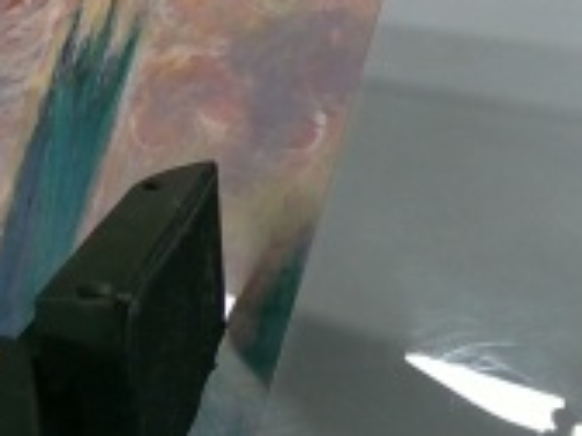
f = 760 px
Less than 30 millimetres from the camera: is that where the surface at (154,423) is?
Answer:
No.
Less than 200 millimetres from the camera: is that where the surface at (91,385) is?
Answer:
Yes.
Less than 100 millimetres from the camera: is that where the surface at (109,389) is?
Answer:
Yes.
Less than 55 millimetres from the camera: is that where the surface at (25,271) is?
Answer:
No.
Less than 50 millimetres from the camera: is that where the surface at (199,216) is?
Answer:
No.
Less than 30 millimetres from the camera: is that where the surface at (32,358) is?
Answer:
No.
